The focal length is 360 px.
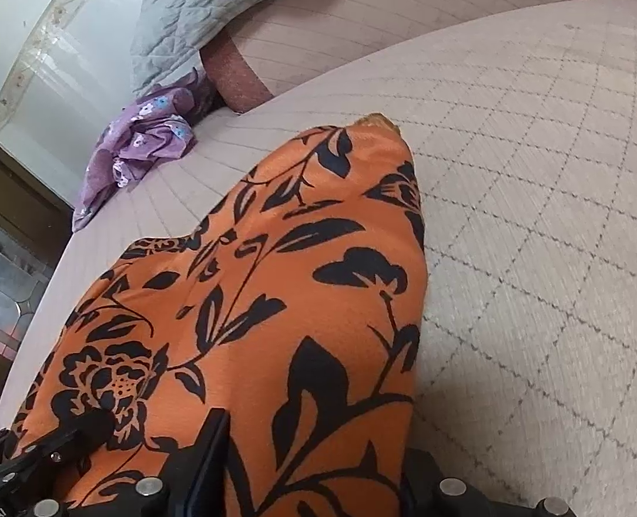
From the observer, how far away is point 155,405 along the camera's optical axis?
13.9 centimetres

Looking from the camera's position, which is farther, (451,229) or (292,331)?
(451,229)

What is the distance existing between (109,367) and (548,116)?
0.315 metres

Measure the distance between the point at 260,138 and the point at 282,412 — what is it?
1.266ft

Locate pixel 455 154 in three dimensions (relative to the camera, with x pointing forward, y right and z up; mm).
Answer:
(218, 88, 71)

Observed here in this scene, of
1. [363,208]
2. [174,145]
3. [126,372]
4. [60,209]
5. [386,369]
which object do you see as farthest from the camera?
[60,209]

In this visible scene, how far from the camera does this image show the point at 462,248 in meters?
0.168

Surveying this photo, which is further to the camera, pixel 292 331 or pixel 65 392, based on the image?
pixel 65 392

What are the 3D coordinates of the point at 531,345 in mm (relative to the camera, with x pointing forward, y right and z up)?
(118, 82, -30)

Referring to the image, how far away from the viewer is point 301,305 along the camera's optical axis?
10.6 centimetres

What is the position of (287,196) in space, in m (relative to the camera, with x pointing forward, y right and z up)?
(0.183, -0.015, 0.032)

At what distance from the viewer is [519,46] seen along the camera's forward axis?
0.904ft

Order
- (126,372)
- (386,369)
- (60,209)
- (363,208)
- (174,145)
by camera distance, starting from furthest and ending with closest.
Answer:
(60,209)
(174,145)
(126,372)
(363,208)
(386,369)

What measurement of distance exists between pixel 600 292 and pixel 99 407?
245mm

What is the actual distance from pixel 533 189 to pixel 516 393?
0.112 m

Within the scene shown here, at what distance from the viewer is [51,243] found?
3.283 ft

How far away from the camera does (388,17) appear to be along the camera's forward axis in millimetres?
449

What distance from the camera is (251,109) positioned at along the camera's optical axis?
1.963 ft

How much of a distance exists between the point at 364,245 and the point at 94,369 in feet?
0.527

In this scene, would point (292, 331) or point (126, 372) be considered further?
point (126, 372)

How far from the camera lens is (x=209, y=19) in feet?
1.472

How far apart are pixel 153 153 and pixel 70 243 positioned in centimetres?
36.9

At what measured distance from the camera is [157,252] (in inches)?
9.54
